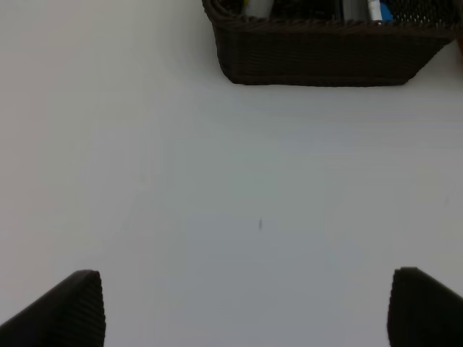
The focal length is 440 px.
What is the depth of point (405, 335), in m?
0.112
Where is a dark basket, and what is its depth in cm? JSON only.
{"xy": [325, 50], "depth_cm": 47.4}
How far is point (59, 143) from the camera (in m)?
0.443
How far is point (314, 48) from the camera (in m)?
0.467
